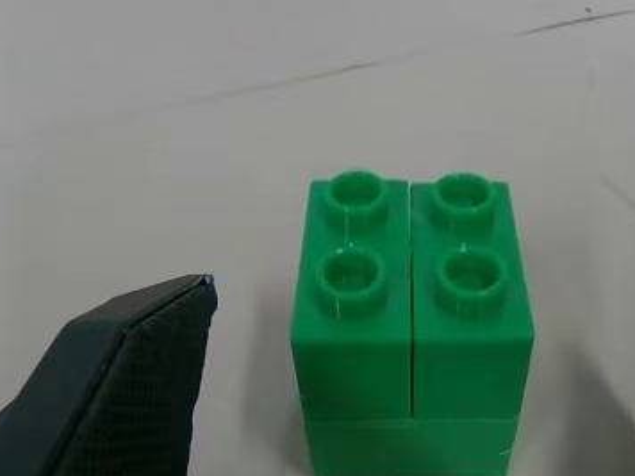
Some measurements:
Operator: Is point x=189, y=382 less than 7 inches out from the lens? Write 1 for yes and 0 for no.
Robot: 1
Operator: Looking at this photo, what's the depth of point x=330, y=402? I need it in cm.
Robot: 10.0
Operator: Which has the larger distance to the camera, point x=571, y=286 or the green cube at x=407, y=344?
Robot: point x=571, y=286
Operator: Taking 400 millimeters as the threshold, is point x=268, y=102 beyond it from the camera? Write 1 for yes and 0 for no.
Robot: 0
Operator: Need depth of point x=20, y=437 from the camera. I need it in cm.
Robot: 6.3
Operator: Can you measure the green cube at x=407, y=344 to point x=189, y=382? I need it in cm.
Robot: 2.9
